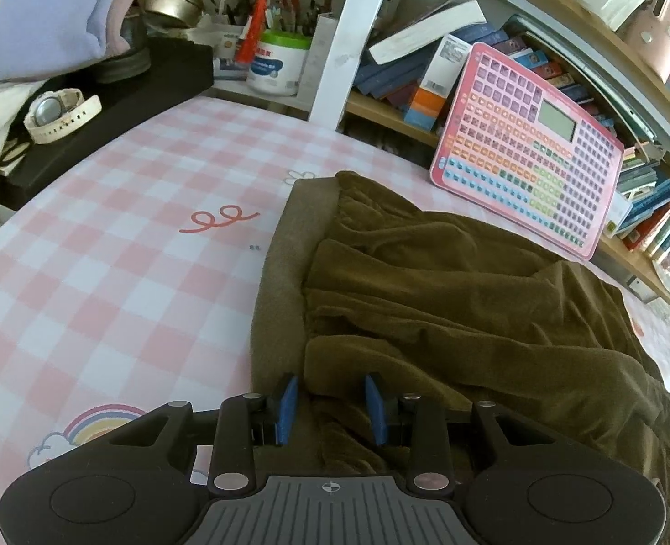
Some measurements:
For the spot at pixel (364,123) and the dark olive-brown garment located at (446,294), whose distance to the camera is larger? Use a full sentence.
Out of the spot at pixel (364,123) and the dark olive-brown garment located at (446,294), the one further from the camera is the spot at pixel (364,123).

For the pink toy keyboard located at (528,144) and the spot at pixel (481,322), whose distance to the camera is larger? Use a full sentence.
Out of the pink toy keyboard located at (528,144) and the spot at pixel (481,322), the one further from the camera is the pink toy keyboard located at (528,144).

For the pink checked table cover located at (103,258) and the white tub located at (277,61), whose distance to the camera is larger? Use a full sentence.
Out of the pink checked table cover located at (103,258) and the white tub located at (277,61), the one further from the camera is the white tub.

For the spot at pixel (443,175) and the spot at pixel (214,234), whose distance to the camera is larger? Use a full sentence.
Out of the spot at pixel (443,175) and the spot at pixel (214,234), the one further from the camera is the spot at pixel (443,175).

For the spot at pixel (130,87) and the spot at pixel (138,204), whose distance to the camera is larger? Use a full sentence.
Out of the spot at pixel (130,87) and the spot at pixel (138,204), the one further from the camera is the spot at pixel (130,87).

How far off is the spot at pixel (418,234) from whoever took this picture? I need it in m. Use a full sentence.
In camera coordinates, the spot at pixel (418,234) has a depth of 0.242 m.

How far is the white tub located at (277,61) away from the pink toy keyboard located at (528,144)? I need it in m. Use a full sentence.
distance from the white tub located at (277,61) to the pink toy keyboard located at (528,144) is roughly 0.368 m

